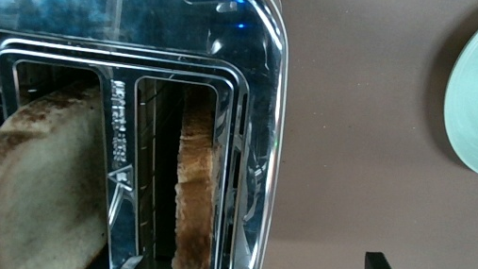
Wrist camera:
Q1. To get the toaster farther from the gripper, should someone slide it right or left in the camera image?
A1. Left.

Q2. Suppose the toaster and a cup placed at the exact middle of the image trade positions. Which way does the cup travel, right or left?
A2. Left.

